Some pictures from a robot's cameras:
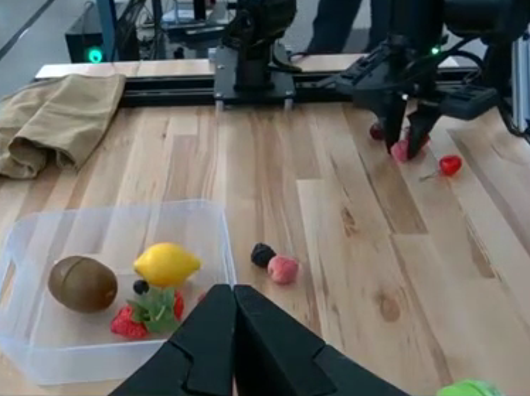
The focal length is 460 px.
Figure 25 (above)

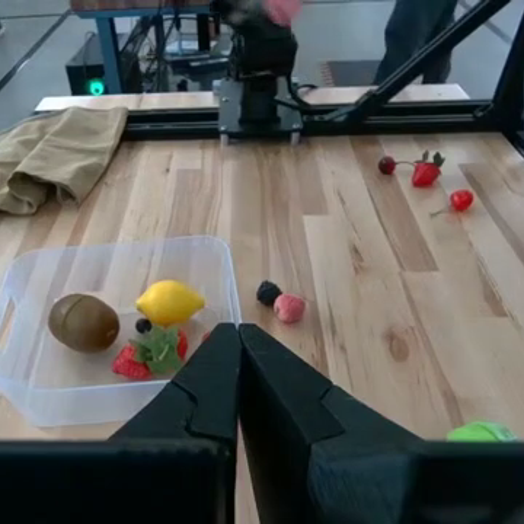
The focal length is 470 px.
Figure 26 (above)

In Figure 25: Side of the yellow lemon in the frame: left.
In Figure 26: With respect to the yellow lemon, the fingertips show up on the right side of the frame.
